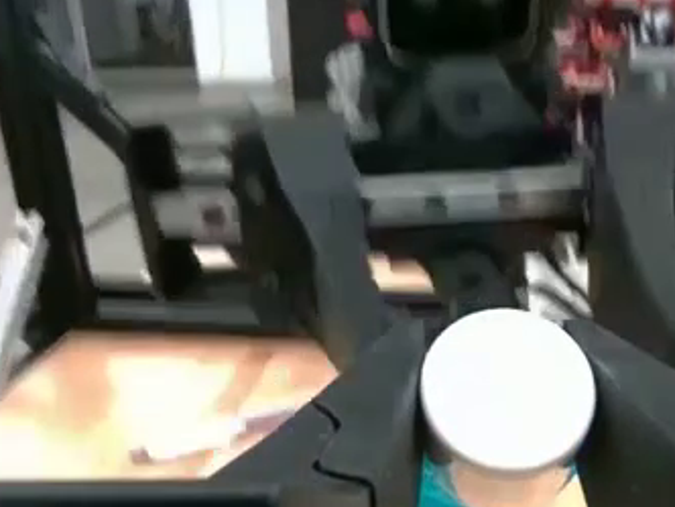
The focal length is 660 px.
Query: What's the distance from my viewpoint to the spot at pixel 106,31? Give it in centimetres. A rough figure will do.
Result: Maybe 539cm.
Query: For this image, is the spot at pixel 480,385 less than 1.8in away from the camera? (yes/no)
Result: No
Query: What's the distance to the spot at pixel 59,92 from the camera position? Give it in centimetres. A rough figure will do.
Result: Somewhere near 52cm.
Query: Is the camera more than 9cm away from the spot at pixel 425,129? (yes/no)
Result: Yes
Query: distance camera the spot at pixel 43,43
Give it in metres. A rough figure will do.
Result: The spot at pixel 43,43 sits about 0.51m away.
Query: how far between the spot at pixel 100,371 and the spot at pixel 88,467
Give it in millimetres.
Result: I'd say 118mm.
